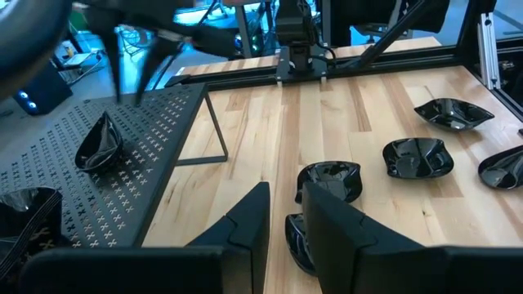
> How far does the glossy black mini plate at pixel 417,156 lie from the point of view of this shot, in centimeters? Format: JSON
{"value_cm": 38.6}
> Tell me whether the glossy black mini plate at pixel 417,156 sits left of the fingers. Format: JSON
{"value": false}
